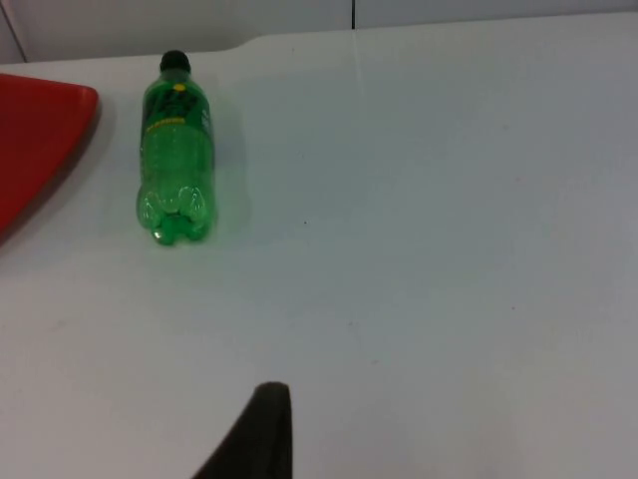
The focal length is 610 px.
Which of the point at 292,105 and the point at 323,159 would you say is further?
the point at 292,105

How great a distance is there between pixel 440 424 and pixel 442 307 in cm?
9.5

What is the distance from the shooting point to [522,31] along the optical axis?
2.333 feet

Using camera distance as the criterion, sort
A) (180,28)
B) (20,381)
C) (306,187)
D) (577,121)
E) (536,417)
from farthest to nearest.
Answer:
(180,28), (577,121), (306,187), (20,381), (536,417)

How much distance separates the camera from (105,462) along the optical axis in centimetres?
39.7

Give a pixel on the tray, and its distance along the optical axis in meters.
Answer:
(39, 141), 0.608 meters

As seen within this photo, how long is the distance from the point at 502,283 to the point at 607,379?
0.100 m

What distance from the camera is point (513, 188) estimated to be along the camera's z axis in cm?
54.5

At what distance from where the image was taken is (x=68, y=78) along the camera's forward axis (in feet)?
2.245

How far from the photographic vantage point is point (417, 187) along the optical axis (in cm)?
55.1

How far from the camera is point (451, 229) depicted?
0.516 m

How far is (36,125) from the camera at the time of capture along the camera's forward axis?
624 mm

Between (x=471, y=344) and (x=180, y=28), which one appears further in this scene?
(x=180, y=28)

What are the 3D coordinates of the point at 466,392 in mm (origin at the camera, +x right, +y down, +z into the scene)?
(101, 93, 417)

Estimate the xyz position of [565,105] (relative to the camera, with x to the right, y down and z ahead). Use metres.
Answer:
(0.250, -0.153, 0.619)

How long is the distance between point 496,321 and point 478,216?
11.0cm

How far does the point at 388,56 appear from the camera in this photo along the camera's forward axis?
689mm

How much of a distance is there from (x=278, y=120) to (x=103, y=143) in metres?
0.176
